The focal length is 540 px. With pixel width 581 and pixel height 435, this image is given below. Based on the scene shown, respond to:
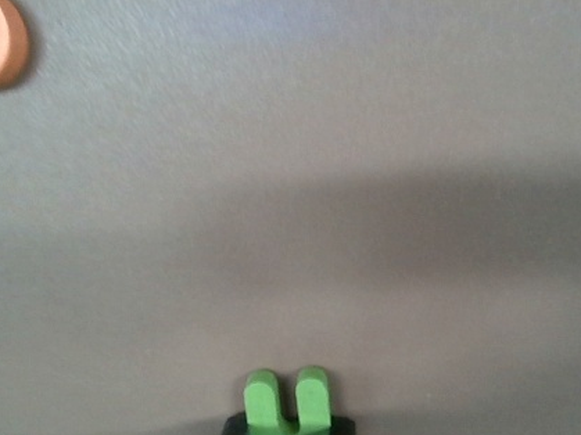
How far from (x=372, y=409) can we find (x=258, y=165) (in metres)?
0.076

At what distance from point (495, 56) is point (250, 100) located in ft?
0.205

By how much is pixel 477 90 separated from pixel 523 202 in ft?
0.103

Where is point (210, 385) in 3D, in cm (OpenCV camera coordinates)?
(-2.3, 4.9, 15.5)

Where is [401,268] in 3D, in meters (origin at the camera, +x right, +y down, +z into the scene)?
(0.030, 0.014, 0.143)

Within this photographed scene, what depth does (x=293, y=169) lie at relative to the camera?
14.2 cm

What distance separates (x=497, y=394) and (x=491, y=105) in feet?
0.261

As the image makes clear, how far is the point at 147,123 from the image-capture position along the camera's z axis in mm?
145

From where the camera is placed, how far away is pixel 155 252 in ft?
0.493

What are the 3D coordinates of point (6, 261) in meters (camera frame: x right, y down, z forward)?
(-0.080, 0.013, 0.155)

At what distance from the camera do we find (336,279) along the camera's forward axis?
14.6 centimetres

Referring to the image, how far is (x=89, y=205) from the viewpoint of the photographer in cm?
15.0

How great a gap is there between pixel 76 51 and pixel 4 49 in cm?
1.6

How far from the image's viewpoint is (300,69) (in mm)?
138

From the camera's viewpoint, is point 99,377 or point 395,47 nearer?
point 395,47

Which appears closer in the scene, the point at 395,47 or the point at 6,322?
the point at 395,47

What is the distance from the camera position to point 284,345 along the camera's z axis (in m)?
0.150

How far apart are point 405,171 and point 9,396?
0.440 ft

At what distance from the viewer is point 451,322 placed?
144 mm

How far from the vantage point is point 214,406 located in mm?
156

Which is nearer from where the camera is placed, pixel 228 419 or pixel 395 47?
pixel 395 47
